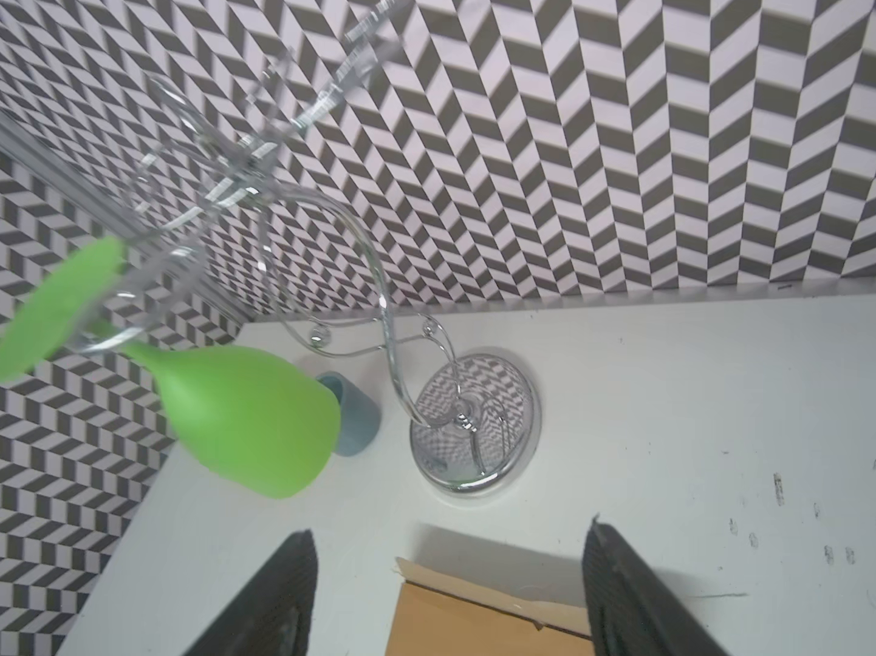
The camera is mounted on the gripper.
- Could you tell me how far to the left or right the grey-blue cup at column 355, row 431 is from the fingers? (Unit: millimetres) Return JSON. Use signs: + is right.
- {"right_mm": -71}
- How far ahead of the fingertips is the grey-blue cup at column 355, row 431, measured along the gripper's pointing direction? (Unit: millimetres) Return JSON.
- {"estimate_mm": 297}
